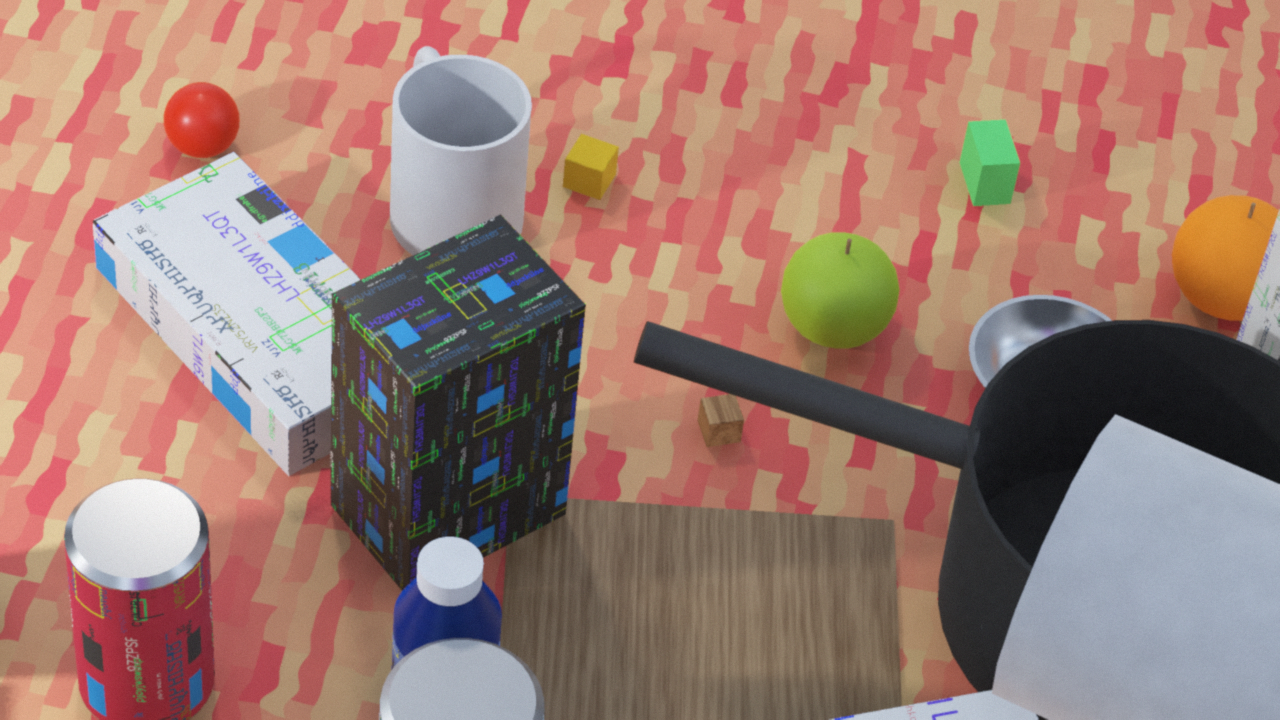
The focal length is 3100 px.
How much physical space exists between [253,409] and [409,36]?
0.325 meters

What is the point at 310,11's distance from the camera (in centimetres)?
185.0

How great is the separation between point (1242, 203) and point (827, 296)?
0.798ft

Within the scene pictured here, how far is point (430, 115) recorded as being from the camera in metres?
1.725

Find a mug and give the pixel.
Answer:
(454,175)

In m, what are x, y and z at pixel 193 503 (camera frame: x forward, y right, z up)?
(1.442, -0.208, -0.067)

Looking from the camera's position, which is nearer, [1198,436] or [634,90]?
[1198,436]

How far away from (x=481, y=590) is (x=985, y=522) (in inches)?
9.65

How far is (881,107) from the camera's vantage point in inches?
72.16

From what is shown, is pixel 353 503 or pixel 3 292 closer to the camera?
pixel 353 503

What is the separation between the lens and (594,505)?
161.4 centimetres

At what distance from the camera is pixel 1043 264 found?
1757 millimetres

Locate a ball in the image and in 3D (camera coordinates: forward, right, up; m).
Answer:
(201, 120), at (1.730, -0.245, 0.134)

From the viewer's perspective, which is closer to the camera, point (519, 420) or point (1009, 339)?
point (519, 420)

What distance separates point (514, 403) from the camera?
4.942ft

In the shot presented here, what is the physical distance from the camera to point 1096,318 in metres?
1.703

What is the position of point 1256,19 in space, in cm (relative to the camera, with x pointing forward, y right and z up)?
(191.2, 38.0, 21.0)

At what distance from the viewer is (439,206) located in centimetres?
168.5

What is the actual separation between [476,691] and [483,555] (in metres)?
0.194
